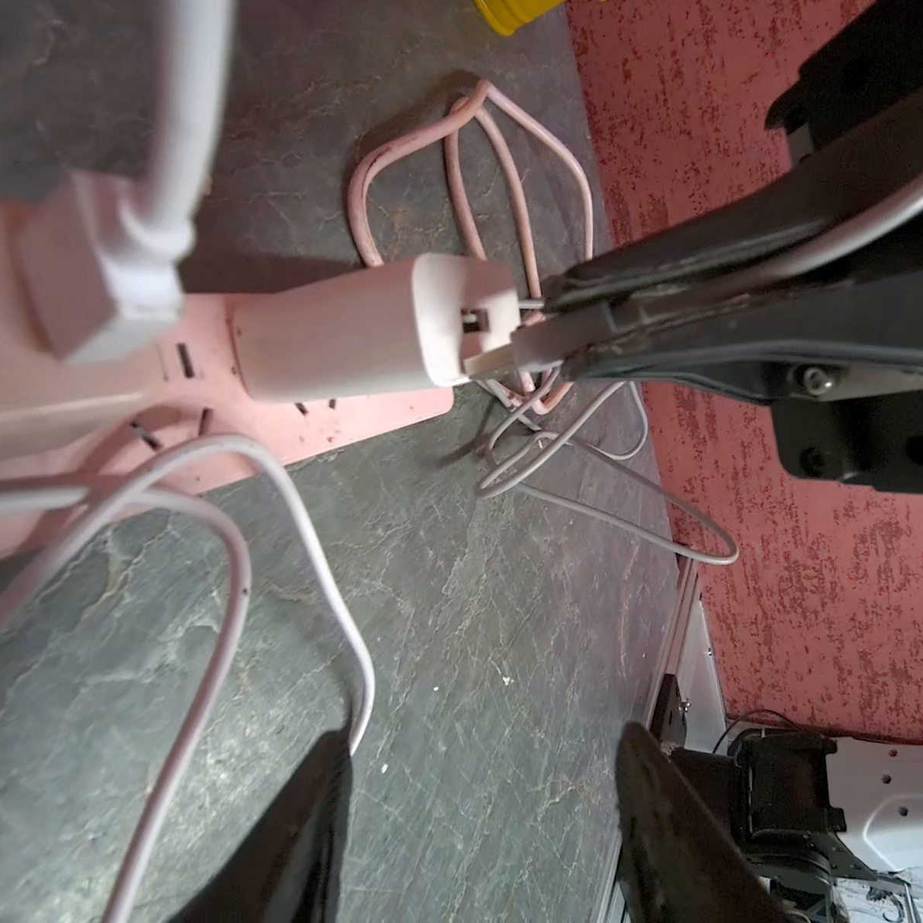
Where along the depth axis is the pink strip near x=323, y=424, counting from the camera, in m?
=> I'd estimate 0.156 m.
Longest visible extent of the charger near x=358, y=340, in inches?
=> 2.9 in or so.
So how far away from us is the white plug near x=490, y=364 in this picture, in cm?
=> That's 11.2 cm.
